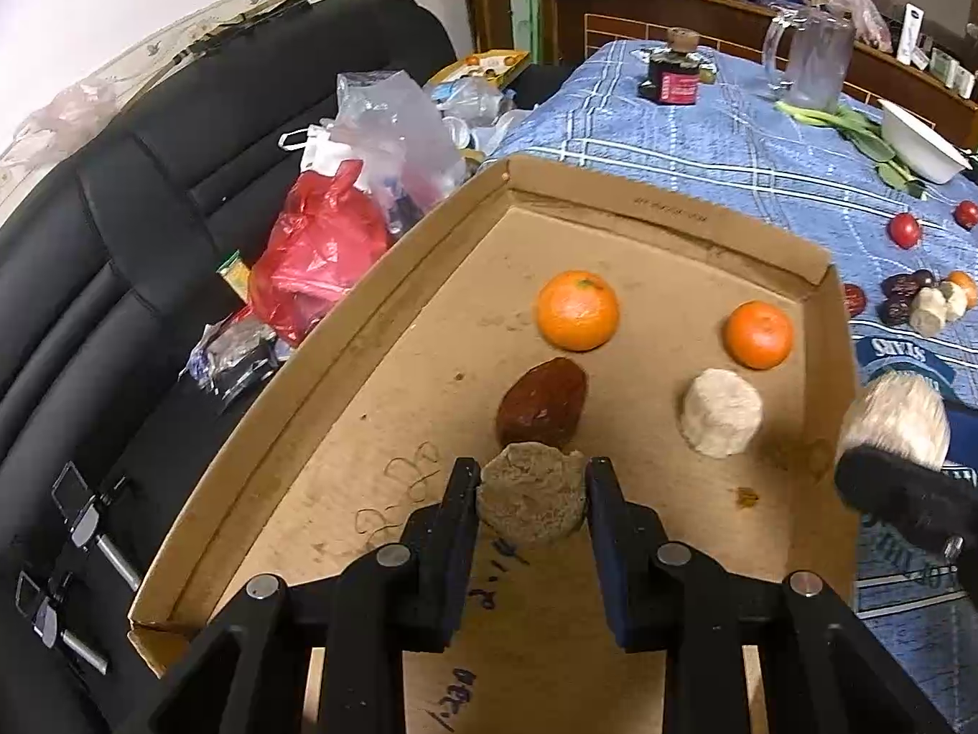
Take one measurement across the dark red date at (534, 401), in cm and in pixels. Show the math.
Real size ≈ 3.1 cm
Edge pixels: (501, 400), (584, 404)
Size in pixels = √((584 - 501)² + (404 - 400)²) = 83 px
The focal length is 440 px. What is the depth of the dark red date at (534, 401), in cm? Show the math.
Distance = focal length × real size / size in pixels = 440 × 3.1 / 83 = 16.4 cm
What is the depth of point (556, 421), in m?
0.152
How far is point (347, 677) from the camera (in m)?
0.048
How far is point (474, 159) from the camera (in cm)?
80.9
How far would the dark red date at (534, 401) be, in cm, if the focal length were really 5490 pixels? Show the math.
Distance = focal length × real size / size in pixels = 5490 × 3.1 / 83 = 205.0 cm
